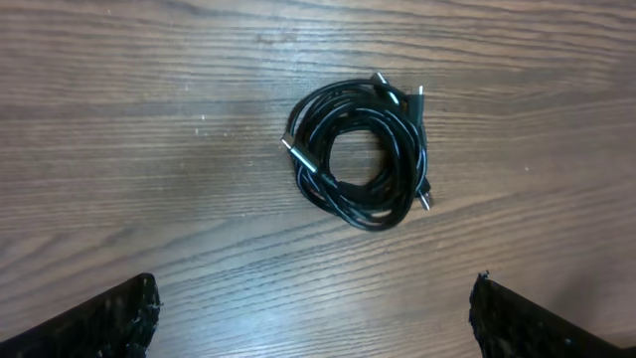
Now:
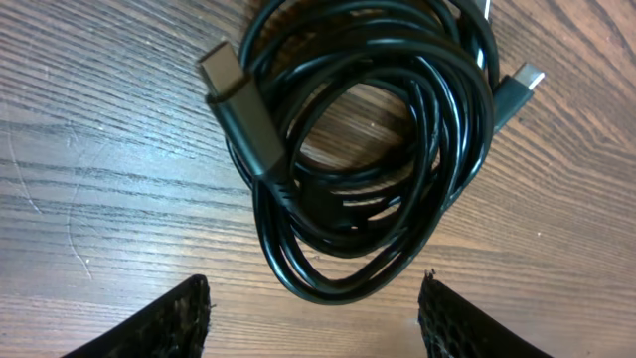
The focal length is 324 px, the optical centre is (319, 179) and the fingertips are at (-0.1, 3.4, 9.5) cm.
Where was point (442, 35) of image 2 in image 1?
[368, 98]
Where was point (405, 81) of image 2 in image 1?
[364, 122]
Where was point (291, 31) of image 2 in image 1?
[308, 122]
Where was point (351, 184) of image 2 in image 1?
[376, 187]
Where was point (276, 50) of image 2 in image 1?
[305, 131]
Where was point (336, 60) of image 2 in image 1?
[326, 123]
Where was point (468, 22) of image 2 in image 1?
[378, 86]
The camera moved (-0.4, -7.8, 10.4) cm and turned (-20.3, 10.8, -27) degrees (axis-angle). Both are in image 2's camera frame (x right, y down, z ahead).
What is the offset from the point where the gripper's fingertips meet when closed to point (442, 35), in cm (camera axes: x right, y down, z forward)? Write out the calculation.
Same point in image 1: (368, 98)
Lens distortion: small
Corrected for the turn = (368, 98) rotated by (20.3, -10.8, 27) degrees = (376, -11)
Parallax in x = 376 - 442 = -66 px
Pixels from centre = 376 - 319 = 57 px
Depth = (focal length · move right - pixels from centre · move ahead) / parallax = (324 · (-0.4) - 57 · 10.4) / (-66) = (-129.6 - 592.8) / (-66) = -722.4 / (-66) = 10.9 cm
Right of the camera = (x - centre x) · depth / focal length = (442 - 319) · 10.9 / 324 = 4.1 cm
Down from the camera = (y - centre y) · depth / focal length = (35 - 179) · 10.9 / 324 = -4.8 cm
Offset = (right, down, depth) - fingertips = (4.1, -4.8, 10.9) - (-0.1, 3.4, 9.5) = (4.2, -8.2, 1.4) cm
Between the fingers? no
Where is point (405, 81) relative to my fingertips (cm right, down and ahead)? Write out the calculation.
Same point in image 1: (364, 122)
Lens distortion: small
Corrected for the turn = (364, 122) rotated by (20.3, -10.8, 27) degrees = (358, 13)
Parallax in y = 13 - 81 = -68 px
Pixels from centre = 13 - 179 = -166 px
Depth = (focal length · move down - pixels from centre · move ahead) / parallax = (324 · (-7.8) - (-166) · 10.4) / (-68) = (-2527.2 - (-1726.4)) / (-68) = -800.8 / (-68) = 11.8 cm
Right of the camera = (x - centre x) · depth / focal length = (405 - 319) · 11.8 / 324 = 3.1 cm
Down from the camera = (y - centre y) · depth / focal length = (81 - 179) · 11.8 / 324 = -3.6 cm
Offset = (right, down, depth) - fingertips = (3.1, -3.6, 11.8) - (-0.1, 3.4, 9.5) = (3.2, -7.0, 2.3) cm
Between the fingers? no
